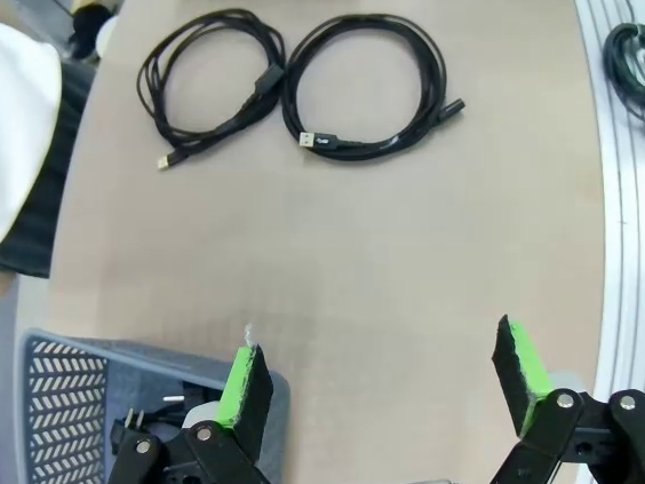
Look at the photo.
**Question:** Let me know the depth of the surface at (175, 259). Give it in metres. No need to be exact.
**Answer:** Close to 0.40 metres.

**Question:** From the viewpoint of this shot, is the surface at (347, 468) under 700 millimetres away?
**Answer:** Yep.

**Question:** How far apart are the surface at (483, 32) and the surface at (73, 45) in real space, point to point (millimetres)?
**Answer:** 1887 millimetres or so.

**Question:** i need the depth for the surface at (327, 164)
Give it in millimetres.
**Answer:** Estimated at 387 millimetres.

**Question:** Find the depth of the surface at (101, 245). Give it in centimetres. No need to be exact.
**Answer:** Roughly 42 centimetres from the viewpoint.

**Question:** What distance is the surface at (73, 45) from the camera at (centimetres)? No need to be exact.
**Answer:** Around 153 centimetres.

